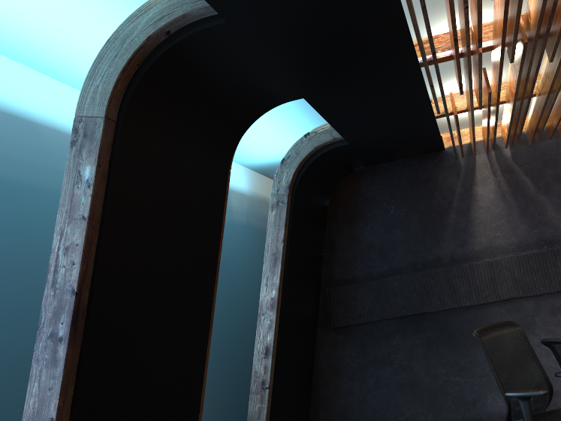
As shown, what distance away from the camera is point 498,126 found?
7523 mm

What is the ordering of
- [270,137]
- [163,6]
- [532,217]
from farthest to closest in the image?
[270,137], [532,217], [163,6]

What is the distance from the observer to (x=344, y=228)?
795cm

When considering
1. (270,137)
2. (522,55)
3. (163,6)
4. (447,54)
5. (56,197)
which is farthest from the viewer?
(270,137)

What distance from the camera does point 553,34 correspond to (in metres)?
4.03

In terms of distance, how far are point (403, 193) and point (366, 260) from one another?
0.89m

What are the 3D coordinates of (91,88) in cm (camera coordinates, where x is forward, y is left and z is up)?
(336, 97, 62)

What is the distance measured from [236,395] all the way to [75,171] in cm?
471

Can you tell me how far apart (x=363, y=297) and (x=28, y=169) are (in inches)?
171

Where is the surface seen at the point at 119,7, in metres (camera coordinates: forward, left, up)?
(4.07, 1.02, 1.27)

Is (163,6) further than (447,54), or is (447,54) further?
(447,54)

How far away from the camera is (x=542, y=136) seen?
738cm

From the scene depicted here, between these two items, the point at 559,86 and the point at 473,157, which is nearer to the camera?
the point at 559,86

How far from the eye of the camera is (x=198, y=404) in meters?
4.73

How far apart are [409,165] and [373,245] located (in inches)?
41.0

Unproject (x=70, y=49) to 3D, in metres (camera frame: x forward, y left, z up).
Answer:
(4.58, 1.47, 1.13)

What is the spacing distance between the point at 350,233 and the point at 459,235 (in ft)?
4.15

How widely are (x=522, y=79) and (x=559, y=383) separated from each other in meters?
3.76

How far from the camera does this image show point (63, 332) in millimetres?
3254

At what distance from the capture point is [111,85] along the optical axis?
332 cm

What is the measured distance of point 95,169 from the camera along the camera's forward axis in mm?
3298

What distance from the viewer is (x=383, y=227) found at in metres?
7.81

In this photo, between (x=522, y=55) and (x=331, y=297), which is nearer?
(x=522, y=55)
